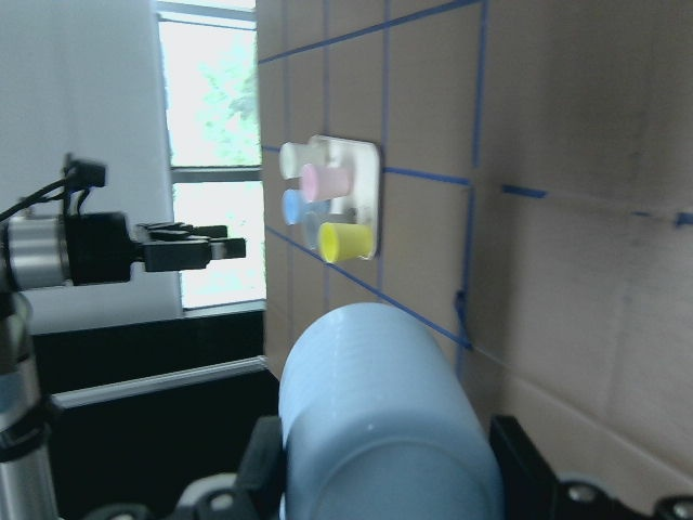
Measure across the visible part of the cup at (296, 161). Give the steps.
Real span ~ 10.3 cm
Edge pixels: (279, 161), (326, 161)
Apparent span = 326 - 279 = 47 px
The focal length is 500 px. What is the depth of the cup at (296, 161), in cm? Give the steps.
Depth = focal length * real span / apparent span = 500 * 10.3 / 47 = 109.6 cm
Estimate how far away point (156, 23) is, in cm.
226.0
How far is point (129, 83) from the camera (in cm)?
226.1
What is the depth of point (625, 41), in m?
0.481
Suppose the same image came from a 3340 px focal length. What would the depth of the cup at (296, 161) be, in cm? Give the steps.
Depth = focal length * real span / apparent span = 3340 * 10.3 / 47 = 732.0 cm
